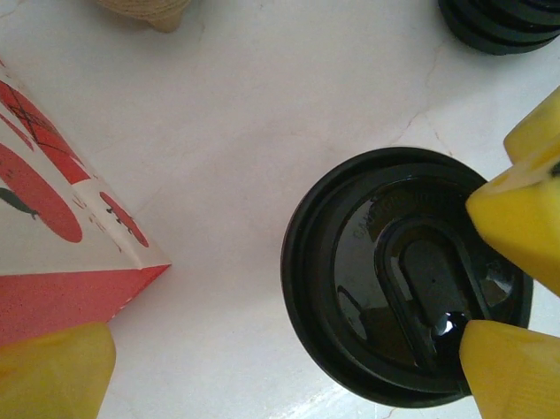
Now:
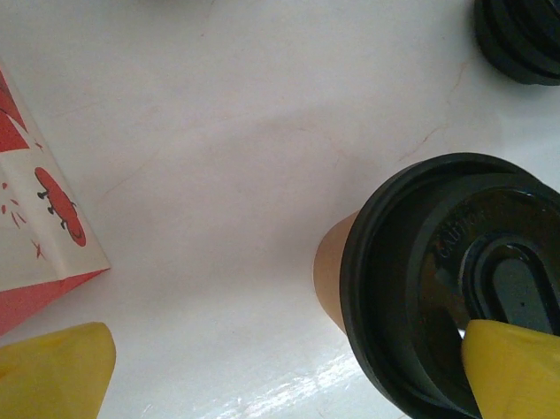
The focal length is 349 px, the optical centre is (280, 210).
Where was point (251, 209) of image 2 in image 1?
[257, 210]
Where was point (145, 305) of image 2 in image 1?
[178, 304]
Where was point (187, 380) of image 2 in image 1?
[221, 364]
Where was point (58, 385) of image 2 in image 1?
on the gripper
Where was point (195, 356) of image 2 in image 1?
[226, 343]
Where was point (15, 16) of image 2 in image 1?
[46, 83]
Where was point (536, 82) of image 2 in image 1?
[509, 52]
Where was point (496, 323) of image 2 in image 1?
on the gripper
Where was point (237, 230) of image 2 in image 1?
[247, 230]
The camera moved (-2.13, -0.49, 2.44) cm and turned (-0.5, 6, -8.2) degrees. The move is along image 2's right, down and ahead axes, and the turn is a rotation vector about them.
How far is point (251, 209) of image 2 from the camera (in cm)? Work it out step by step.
Match in image 1: (257, 210)
Lens distortion: small
With the camera's turn undone = (257, 210) rotated by (0.5, -6, 8.2) degrees = (220, 201)
Shift in x = 220 − 251 = -31 px
Pixels from centre = 220 − 280 = -60 px
Depth = (focal length × move right − pixels from centre × move ahead) / shift = (349 × (-2.13) − (-60) × 2.44) / (-31) = (-743.37 − (-146.4)) / (-31) = -596.97 / (-31) = 19.3 cm
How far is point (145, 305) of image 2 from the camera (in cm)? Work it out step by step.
Match in image 1: (178, 304)
Lens distortion: small
With the camera's turn undone = (178, 304) rotated by (0.5, -6, 8.2) degrees = (124, 286)
Shift in x = 124 − 145 = -21 px
Pixels from centre = 124 − 280 = -156 px
Depth = (focal length × move right − pixels from centre × move ahead) / shift = (349 × (-2.13) − (-156) × 2.44) / (-21) = (-743.37 − (-380.64)) / (-21) = -362.73 / (-21) = 17.3 cm
